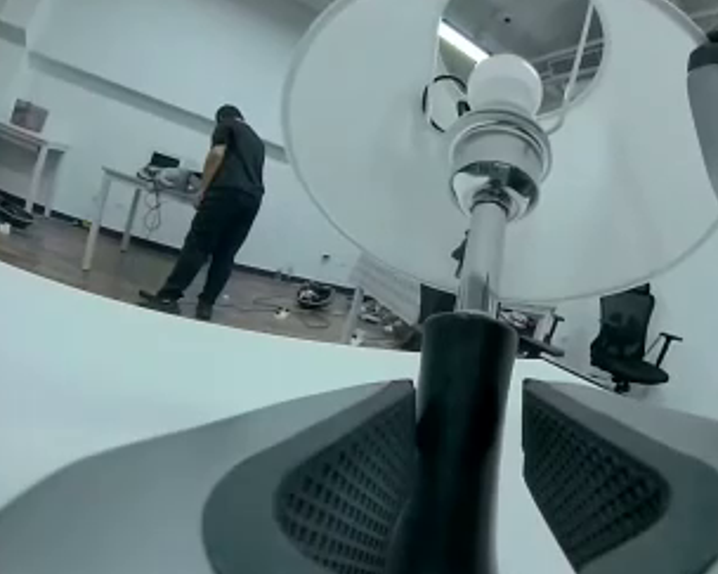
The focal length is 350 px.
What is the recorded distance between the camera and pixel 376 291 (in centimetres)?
239.3

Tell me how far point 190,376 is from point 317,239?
4209 mm

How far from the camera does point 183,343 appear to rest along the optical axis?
0.40 metres

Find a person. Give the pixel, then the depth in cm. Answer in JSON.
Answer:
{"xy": [216, 206], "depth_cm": 226.8}

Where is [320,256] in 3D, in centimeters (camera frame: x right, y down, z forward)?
(-48.6, -37.1, 454.9)

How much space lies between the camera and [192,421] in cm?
27.7

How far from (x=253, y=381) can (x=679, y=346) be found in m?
3.29

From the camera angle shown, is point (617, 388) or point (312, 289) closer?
point (617, 388)

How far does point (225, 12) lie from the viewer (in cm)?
323.5

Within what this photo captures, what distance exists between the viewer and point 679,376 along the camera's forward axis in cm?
223.0

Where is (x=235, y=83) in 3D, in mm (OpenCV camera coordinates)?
(-1462, -2111, 3565)

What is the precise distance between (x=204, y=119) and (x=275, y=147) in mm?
830

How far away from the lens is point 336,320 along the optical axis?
3.57 m

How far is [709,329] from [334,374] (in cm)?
318.1

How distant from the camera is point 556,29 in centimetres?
265.2

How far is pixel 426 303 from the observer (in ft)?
5.14

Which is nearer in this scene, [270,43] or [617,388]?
[617,388]

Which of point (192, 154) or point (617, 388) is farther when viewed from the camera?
point (192, 154)

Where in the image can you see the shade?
(390, 138)
